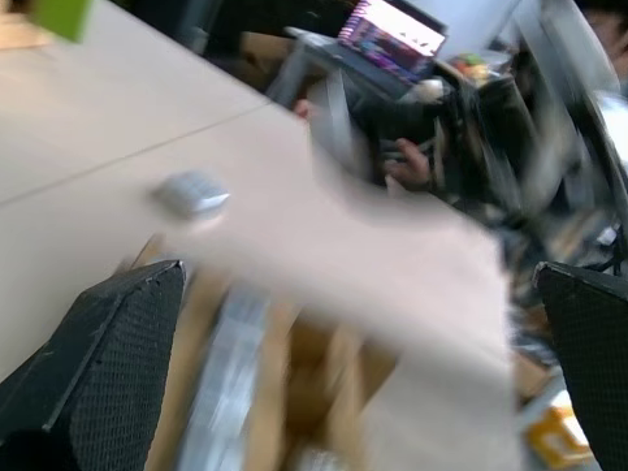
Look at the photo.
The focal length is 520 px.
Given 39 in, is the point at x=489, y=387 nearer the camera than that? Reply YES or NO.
YES
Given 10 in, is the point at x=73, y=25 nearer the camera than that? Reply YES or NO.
NO
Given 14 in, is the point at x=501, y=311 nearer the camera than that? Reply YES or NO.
NO
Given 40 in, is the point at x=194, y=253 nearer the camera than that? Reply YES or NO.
YES
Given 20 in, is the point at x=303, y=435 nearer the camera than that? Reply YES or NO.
YES
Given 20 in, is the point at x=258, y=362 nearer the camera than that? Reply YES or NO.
YES
